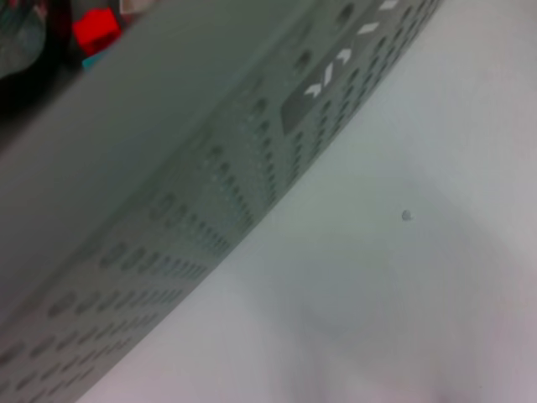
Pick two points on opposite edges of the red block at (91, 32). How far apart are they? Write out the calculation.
Real size ≈ 1.6 cm
Opposite edges: (77, 40), (115, 21)
Size in pixels = √((115 − 77)² + (40 − 21)²) = 42 px
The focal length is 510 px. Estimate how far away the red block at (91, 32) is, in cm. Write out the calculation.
Depth = focal length × real size ÷ size in pixels = 510 × 1.6 ÷ 42 = 19.4 cm
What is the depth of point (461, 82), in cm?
20.2
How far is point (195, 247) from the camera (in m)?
0.125
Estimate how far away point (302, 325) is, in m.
0.191
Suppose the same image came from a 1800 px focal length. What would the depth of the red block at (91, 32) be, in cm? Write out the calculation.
Depth = focal length × real size ÷ size in pixels = 1800 × 1.6 ÷ 42 = 68.6 cm
